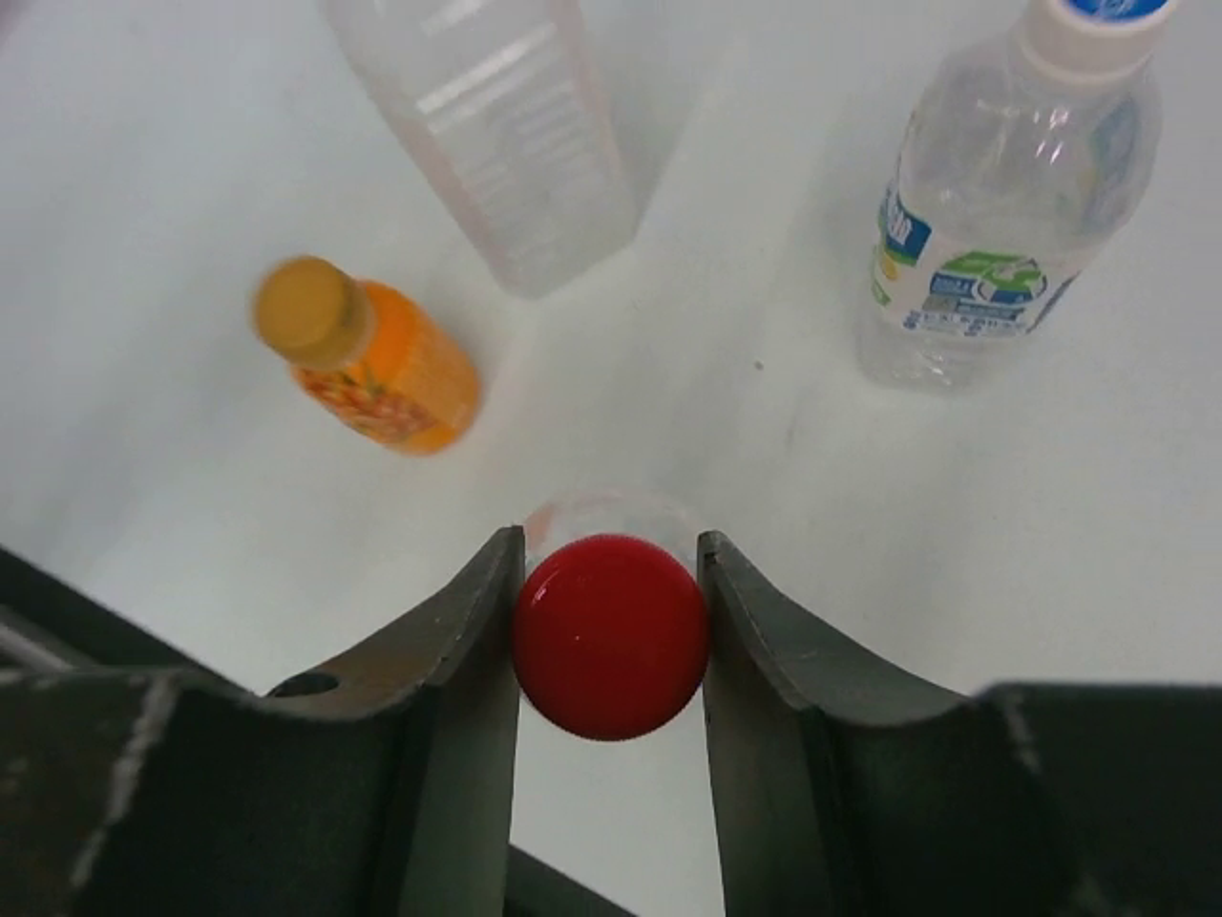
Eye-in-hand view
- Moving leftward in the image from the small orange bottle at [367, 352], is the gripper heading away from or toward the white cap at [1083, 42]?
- Away from
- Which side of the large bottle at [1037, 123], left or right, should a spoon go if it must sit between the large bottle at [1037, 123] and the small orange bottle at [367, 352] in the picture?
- Left
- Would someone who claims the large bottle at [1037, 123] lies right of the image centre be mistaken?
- No
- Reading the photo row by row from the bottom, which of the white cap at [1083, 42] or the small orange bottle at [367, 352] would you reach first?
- The small orange bottle
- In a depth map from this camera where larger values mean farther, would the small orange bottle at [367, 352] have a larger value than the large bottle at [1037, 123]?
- Yes
